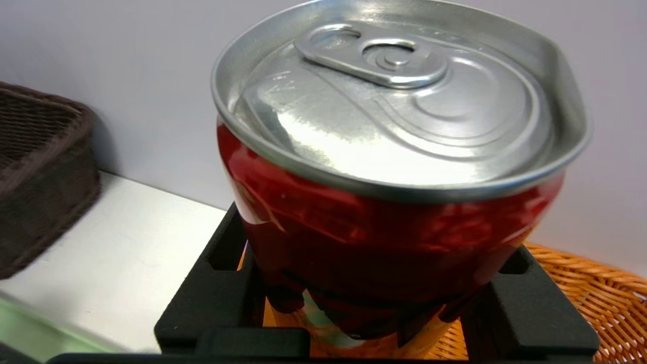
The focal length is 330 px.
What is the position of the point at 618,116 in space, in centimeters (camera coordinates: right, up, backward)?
(16.8, 3.9, -18.7)

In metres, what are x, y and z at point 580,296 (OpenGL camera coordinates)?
(0.192, -0.084, -0.245)

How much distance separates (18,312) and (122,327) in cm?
9.2

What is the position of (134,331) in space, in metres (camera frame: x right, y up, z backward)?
(-0.165, -0.128, -0.281)

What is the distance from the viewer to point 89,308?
29.4cm

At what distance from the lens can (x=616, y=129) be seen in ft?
0.627

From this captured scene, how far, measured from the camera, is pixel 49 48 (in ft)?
1.012

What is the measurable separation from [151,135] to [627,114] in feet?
1.266

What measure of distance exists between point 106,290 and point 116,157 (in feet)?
0.533

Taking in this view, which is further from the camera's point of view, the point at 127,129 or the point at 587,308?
the point at 127,129

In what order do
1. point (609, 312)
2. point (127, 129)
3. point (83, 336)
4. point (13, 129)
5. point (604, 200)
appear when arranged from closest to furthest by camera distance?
point (604, 200)
point (609, 312)
point (83, 336)
point (127, 129)
point (13, 129)

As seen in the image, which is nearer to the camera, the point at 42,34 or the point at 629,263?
the point at 629,263

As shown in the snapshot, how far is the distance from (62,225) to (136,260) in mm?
93

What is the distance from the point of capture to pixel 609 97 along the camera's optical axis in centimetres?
18.3

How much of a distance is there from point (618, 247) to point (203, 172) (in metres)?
0.368

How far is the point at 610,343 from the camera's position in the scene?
23.7cm

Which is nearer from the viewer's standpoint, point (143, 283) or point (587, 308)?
point (587, 308)

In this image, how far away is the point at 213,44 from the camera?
0.248m

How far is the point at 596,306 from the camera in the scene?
242mm

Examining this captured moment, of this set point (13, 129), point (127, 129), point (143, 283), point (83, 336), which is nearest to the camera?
point (83, 336)

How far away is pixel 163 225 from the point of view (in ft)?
1.198

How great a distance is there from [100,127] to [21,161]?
0.326 feet

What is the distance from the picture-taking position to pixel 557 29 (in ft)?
0.562
